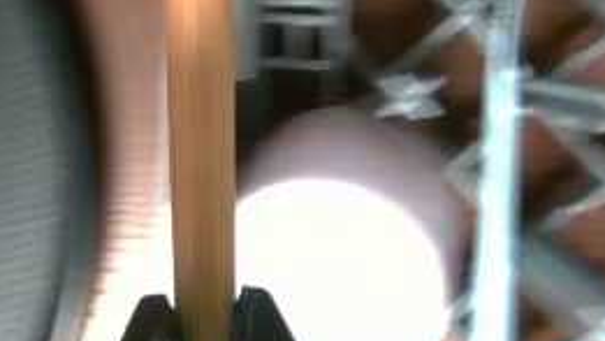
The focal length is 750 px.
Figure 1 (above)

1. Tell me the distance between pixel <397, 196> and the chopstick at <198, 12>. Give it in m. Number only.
0.120
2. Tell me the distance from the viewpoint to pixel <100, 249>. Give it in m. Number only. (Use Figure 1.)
0.293
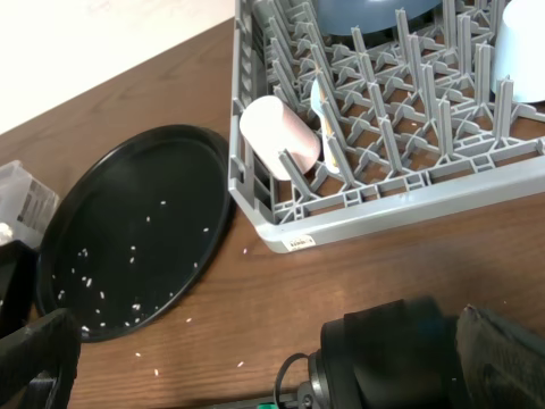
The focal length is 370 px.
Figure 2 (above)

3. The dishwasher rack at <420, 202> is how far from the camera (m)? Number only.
0.359
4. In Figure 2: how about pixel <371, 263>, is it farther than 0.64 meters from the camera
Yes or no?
no
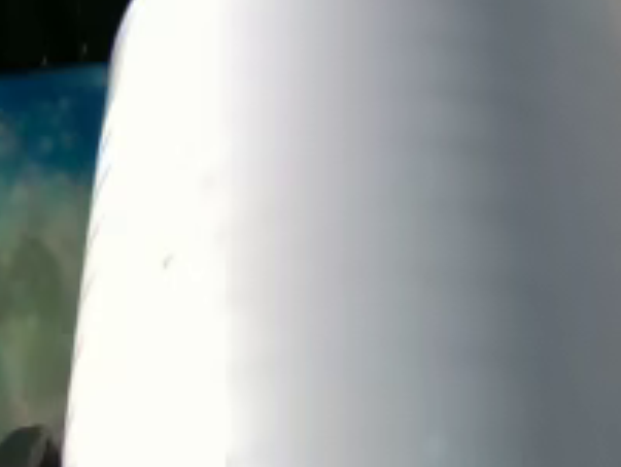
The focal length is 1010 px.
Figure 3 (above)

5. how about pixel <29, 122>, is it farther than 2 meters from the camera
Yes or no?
no
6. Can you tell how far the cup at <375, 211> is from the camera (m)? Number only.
0.085
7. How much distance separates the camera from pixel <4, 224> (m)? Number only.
0.941
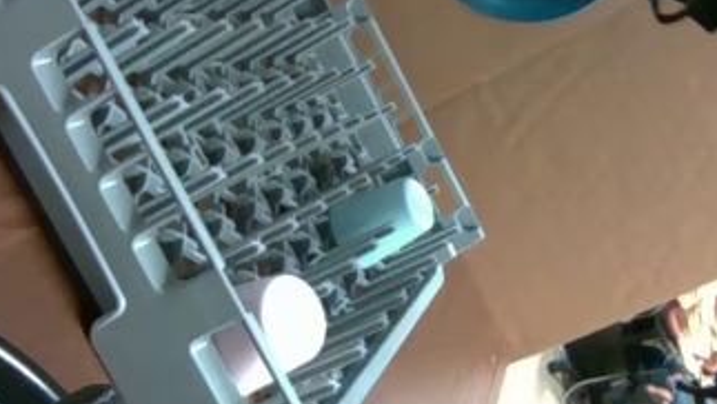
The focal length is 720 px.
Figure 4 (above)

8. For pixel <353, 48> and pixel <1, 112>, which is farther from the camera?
pixel <353, 48>
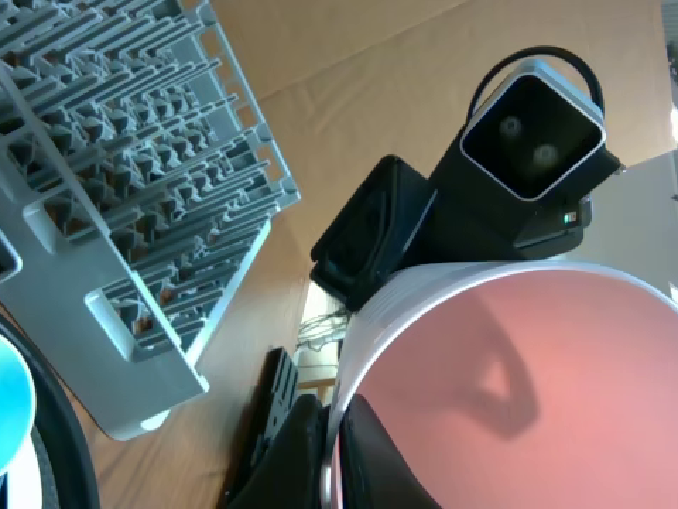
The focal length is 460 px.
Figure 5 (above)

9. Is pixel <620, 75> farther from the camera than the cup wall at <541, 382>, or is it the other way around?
pixel <620, 75>
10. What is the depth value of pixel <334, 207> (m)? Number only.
0.979
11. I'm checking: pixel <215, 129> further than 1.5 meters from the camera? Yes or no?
no
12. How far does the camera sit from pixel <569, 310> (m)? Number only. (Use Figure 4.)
1.049
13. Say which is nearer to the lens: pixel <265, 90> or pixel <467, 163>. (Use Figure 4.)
pixel <265, 90>
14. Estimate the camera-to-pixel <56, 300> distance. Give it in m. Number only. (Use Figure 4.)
0.465
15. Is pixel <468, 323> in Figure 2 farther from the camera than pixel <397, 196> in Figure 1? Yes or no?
no
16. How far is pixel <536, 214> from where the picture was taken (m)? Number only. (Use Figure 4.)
1.030
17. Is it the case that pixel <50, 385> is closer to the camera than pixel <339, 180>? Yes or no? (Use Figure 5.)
yes
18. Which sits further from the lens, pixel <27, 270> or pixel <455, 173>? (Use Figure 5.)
pixel <27, 270>
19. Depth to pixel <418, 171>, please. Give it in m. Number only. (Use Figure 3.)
0.086
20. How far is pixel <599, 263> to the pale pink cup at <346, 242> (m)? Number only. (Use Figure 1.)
0.143
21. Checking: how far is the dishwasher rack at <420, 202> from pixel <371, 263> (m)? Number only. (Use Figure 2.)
0.078
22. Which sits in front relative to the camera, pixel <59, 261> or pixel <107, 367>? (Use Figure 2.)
pixel <107, 367>
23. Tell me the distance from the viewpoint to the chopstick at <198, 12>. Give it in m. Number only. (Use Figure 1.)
0.076
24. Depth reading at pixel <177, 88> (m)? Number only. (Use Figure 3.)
0.101
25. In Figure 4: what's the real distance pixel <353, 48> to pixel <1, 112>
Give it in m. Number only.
0.506
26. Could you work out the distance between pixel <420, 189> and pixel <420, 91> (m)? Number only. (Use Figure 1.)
0.070
